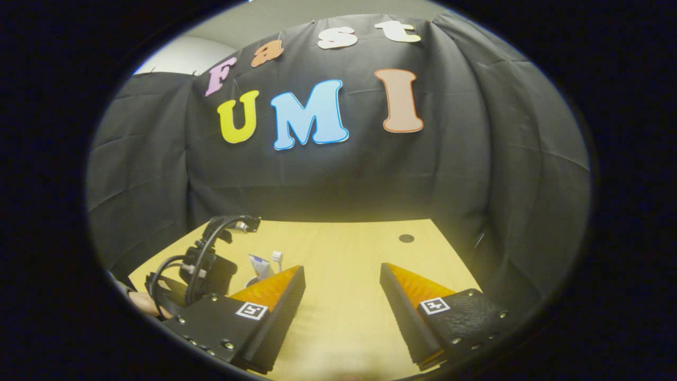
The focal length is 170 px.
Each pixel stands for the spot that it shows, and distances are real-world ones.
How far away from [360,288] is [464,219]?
57.6 centimetres

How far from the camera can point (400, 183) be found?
2.064 feet

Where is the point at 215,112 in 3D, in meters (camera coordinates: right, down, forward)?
(-0.772, -0.583, 0.724)

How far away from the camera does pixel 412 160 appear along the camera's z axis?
58.6cm

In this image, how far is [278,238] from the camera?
58.3cm

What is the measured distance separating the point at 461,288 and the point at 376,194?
1.636 feet

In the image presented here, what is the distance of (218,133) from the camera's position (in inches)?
29.85

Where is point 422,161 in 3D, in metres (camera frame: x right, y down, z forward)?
(0.317, -0.147, 0.578)

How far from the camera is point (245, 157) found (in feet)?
2.52

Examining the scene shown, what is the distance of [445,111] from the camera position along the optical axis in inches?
18.93

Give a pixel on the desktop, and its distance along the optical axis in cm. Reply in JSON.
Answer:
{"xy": [406, 238], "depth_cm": 53.0}

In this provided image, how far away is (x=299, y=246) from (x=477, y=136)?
2.728ft

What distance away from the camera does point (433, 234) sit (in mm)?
525

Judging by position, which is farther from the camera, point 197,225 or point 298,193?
point 197,225

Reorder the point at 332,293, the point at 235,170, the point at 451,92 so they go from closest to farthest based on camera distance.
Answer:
the point at 332,293
the point at 451,92
the point at 235,170

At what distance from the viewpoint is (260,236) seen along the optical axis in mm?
596

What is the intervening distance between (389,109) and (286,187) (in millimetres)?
575

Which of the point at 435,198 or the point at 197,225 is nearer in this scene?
the point at 435,198
